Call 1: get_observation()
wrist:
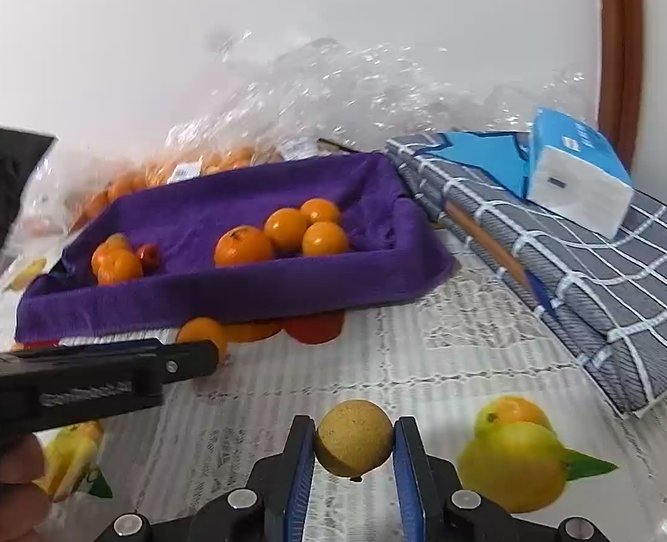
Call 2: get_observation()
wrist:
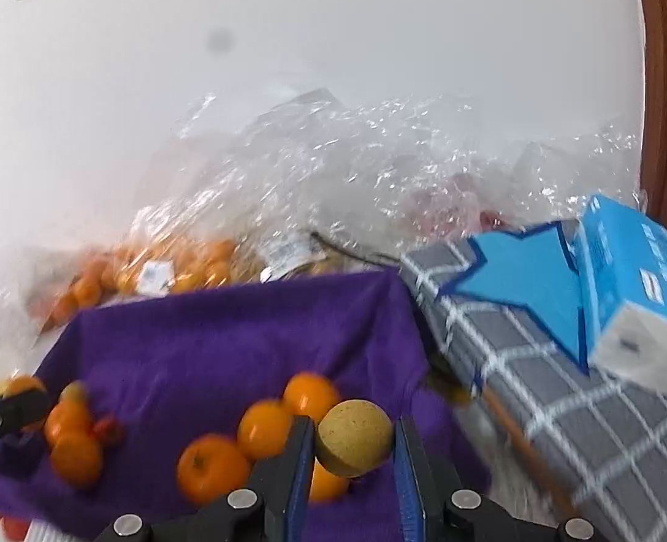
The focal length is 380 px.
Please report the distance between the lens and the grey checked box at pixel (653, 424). Approx. 15.0 cm.
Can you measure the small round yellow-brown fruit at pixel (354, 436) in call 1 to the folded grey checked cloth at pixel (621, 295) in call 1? Approx. 19.7 cm.
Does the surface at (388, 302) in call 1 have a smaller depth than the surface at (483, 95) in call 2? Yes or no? Yes.
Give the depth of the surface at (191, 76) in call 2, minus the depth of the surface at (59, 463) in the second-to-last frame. 22.5 cm.
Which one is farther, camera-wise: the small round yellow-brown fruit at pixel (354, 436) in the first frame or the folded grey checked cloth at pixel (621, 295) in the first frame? The folded grey checked cloth.
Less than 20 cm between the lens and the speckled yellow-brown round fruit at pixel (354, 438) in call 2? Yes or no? Yes.
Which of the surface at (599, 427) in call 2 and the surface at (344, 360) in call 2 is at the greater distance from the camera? The surface at (344, 360) in call 2.
